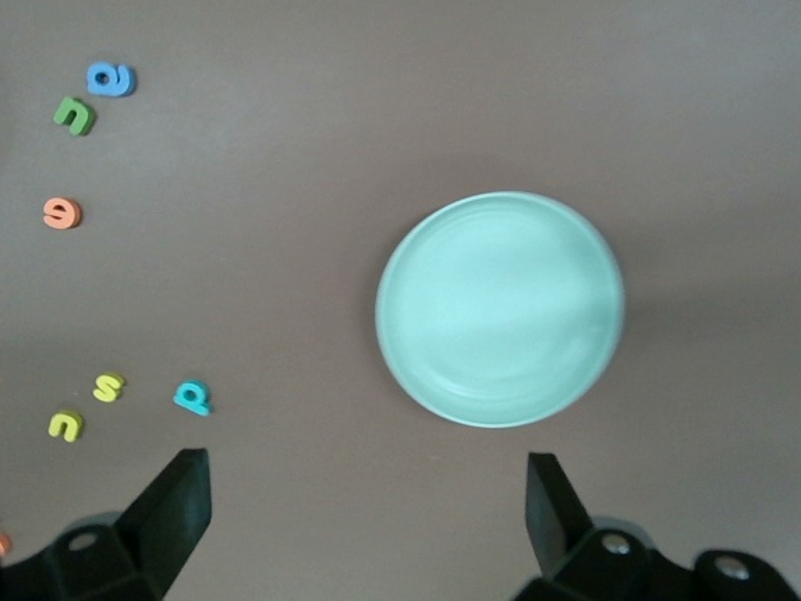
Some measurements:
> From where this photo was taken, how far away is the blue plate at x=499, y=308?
Looks like 46.0 cm.
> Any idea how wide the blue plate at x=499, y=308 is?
Roughly 20.2 cm.
